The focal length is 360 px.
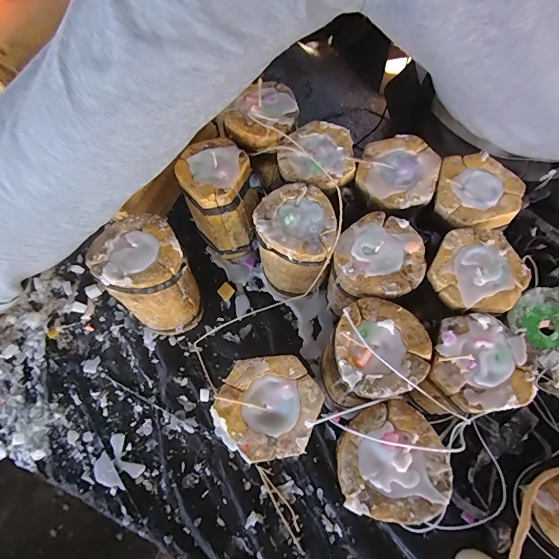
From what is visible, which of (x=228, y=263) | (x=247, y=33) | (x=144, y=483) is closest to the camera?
(x=247, y=33)

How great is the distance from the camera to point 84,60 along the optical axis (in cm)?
19.7

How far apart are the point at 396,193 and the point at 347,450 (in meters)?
0.27

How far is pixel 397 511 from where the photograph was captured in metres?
0.28

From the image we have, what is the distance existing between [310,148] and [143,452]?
0.42m

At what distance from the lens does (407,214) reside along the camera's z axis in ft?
1.33

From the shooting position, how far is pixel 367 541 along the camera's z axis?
0.40 meters

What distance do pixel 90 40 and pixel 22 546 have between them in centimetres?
135.6

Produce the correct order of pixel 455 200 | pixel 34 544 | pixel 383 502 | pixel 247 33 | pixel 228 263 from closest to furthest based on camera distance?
1. pixel 247 33
2. pixel 383 502
3. pixel 455 200
4. pixel 228 263
5. pixel 34 544

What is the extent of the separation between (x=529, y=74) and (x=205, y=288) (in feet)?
1.38

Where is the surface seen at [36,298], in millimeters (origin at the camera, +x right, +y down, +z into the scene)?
(-351, 28, 524)

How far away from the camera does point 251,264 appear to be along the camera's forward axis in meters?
0.52

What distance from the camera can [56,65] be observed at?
0.676 feet

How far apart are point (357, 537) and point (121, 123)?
459 millimetres

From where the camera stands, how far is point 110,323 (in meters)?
0.51

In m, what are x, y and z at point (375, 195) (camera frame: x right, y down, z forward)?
(0.107, -0.094, 0.407)

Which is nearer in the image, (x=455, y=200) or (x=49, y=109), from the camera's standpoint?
(x=49, y=109)

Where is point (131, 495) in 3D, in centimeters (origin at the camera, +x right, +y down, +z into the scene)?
(-17.7, 25.8, 43.3)

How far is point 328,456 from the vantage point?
0.44 metres

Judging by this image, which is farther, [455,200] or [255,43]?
[455,200]

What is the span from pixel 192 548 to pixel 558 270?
1.833ft

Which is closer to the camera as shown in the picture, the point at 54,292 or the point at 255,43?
the point at 255,43

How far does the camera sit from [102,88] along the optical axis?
0.20 metres
